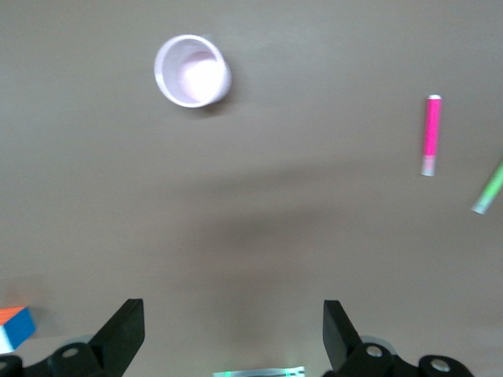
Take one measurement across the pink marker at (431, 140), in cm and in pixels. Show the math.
Physical span ≈ 13.1 cm
Opposite edges: (428, 175), (435, 95)
Span in the image = √((435 - 428)² + (175 - 95)²) = 80 px
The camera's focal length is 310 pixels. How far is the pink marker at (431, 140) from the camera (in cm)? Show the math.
Depth = focal length × physical span / span in the image = 310 × 13.1 / 80 = 50.8 cm
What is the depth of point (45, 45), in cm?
47.8
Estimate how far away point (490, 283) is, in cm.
57.3
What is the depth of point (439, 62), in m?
0.470
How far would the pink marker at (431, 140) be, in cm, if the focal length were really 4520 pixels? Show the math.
Depth = focal length × physical span / span in the image = 4520 × 13.1 / 80 = 740.1 cm
